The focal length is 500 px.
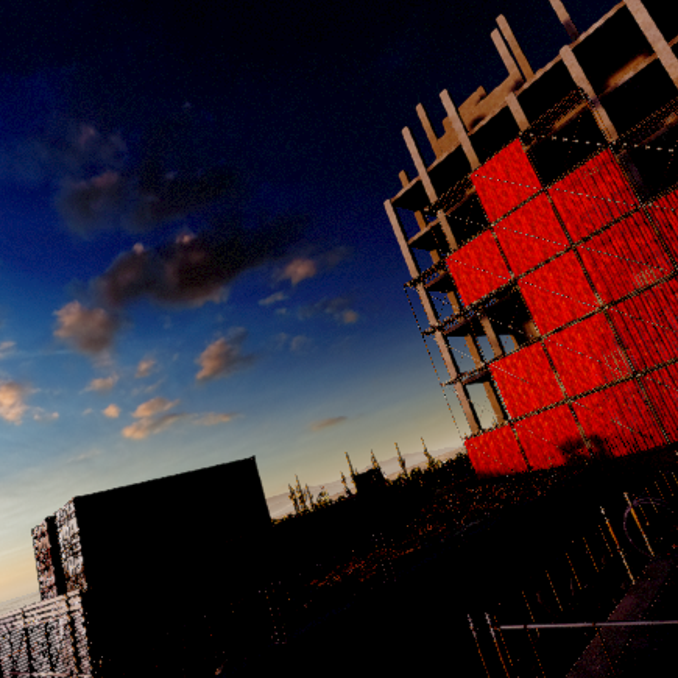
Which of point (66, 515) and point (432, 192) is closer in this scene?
point (66, 515)

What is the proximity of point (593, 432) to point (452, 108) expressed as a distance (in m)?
24.5

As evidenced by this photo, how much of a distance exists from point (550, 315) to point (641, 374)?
5915mm

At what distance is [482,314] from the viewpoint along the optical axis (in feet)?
113

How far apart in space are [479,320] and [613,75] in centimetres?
1816

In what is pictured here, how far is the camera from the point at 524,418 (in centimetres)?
3036

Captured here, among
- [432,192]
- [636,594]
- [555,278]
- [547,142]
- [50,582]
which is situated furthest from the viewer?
[432,192]

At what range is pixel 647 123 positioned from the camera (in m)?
25.8

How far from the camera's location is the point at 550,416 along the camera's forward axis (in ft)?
95.7

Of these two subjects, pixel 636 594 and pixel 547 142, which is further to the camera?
pixel 547 142

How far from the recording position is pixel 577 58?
102 ft

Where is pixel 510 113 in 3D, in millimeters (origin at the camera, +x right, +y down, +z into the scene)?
(12081, -15746, 34292)

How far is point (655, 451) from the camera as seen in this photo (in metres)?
23.5

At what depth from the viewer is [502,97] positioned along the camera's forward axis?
37.6 metres

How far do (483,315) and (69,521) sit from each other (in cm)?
2538

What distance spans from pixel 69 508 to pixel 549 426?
2498 cm

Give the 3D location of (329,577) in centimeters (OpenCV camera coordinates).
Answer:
(-27, 897, 1869)

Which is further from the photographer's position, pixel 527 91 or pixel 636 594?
pixel 527 91

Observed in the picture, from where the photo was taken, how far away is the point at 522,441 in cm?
3048

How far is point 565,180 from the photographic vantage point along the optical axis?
28381mm

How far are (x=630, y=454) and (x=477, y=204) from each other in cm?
2029

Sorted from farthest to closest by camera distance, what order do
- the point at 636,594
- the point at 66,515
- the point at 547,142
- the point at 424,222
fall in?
the point at 424,222 > the point at 547,142 > the point at 66,515 > the point at 636,594

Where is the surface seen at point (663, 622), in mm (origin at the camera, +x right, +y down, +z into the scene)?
(2214, 1928, 3232)
